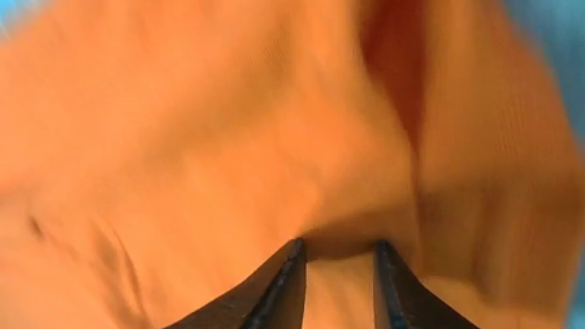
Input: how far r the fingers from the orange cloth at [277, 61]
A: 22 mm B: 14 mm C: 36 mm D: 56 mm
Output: D
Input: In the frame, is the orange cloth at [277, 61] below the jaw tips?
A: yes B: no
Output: B
